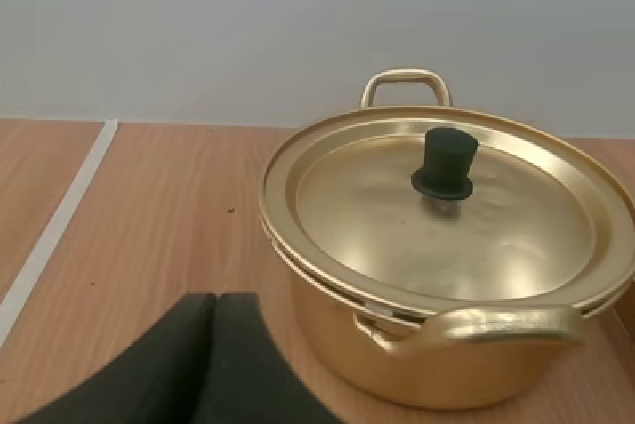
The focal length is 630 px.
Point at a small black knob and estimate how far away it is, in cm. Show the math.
Position in the image: (445, 160)
Edges: (436, 199), (458, 130)
Apparent size = √((458 - 436)² + (199 - 130)²) = 72 px
Real size ≈ 3.2 cm
Distance from the camera = focal length · real size / apparent size = 630 · 3.2 / 72 = 28.0 cm
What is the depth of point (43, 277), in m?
0.339
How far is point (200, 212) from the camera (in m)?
0.397
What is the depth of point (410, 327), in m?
0.221
